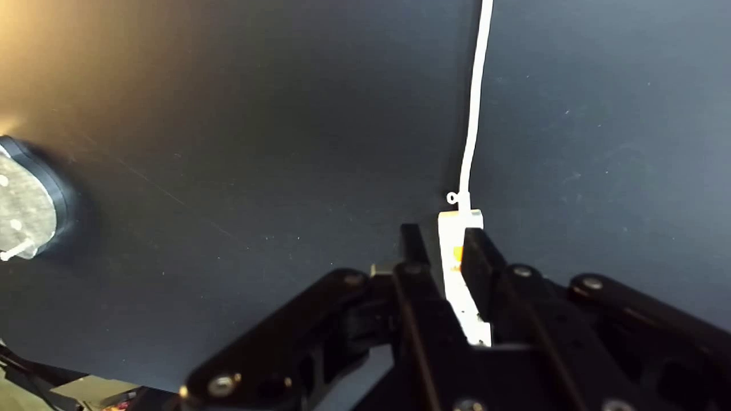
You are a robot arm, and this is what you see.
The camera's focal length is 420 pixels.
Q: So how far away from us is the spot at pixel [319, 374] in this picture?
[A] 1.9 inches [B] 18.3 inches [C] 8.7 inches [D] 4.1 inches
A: D
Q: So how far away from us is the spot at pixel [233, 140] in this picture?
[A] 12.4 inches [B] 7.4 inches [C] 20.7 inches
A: C
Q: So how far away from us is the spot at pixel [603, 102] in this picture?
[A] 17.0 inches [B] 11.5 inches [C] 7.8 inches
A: A
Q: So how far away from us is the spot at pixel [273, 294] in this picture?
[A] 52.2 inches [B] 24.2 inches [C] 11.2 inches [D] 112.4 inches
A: B
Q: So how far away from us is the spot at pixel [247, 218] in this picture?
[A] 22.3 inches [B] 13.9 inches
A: A
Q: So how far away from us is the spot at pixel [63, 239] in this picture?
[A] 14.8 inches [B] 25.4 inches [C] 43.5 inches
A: B
